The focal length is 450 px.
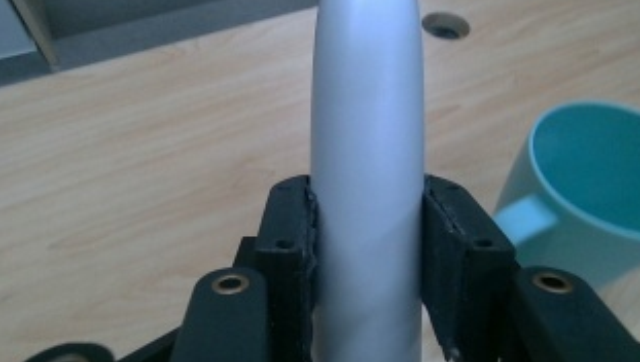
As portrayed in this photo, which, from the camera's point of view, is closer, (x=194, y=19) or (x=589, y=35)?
(x=589, y=35)

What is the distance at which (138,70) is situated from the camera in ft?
1.29

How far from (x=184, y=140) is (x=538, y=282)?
312 mm

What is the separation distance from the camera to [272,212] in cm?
8.6

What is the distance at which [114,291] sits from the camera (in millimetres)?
267

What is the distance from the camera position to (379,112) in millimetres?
88

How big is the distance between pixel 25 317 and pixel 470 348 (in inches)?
10.65

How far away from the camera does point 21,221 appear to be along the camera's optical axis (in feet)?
0.97

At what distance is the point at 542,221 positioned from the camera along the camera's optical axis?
0.21m

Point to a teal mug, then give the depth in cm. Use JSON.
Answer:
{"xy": [614, 192], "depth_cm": 26.0}

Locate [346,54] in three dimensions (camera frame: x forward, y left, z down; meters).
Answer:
(0.088, -0.005, -0.025)

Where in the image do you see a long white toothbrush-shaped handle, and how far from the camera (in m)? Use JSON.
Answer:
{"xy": [367, 147], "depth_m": 0.088}

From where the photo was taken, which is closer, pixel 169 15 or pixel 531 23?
pixel 531 23

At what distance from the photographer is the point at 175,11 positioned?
1.45 meters

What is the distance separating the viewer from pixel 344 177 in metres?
0.09

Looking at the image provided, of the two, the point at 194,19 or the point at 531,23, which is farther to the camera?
the point at 194,19

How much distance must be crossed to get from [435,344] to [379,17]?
0.21m

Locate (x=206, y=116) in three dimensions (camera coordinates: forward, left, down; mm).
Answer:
(362, 92, -53)

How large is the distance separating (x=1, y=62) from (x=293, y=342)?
1523 mm
